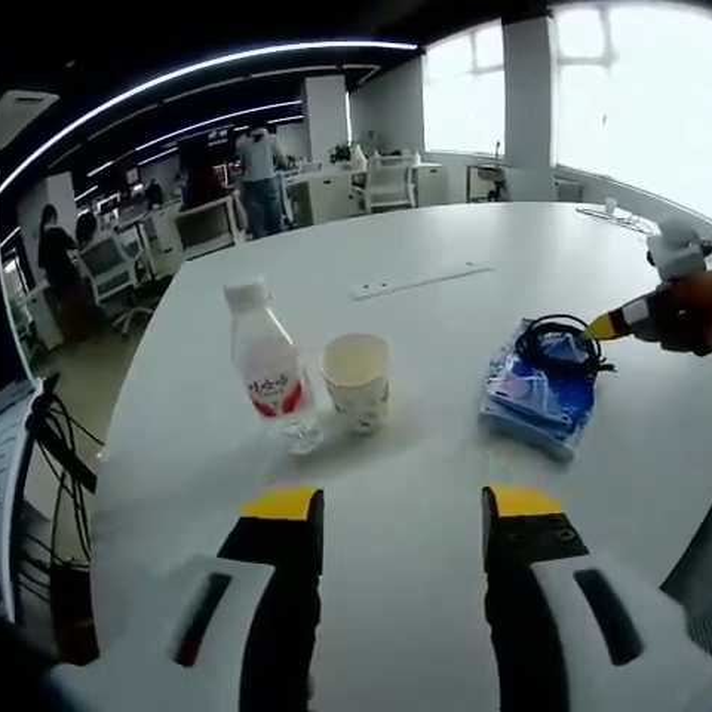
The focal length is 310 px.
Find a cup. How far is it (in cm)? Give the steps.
Position in the image: (353, 367)
Edges: (353, 334), (357, 432)
Size in pixels = sqrt((357 - 353)**2 + (432 - 334)**2) = 98 px
Real size ~ 9.4 cm
Depth = focal length * real size / size in pixels = 310 * 9.4 / 98 = 29.7 cm
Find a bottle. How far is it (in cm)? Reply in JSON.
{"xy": [267, 362], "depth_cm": 21.3}
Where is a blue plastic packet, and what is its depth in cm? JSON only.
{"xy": [545, 411], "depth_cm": 27.3}
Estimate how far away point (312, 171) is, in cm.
358.2
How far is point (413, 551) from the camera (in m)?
0.206
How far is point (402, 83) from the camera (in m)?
3.727
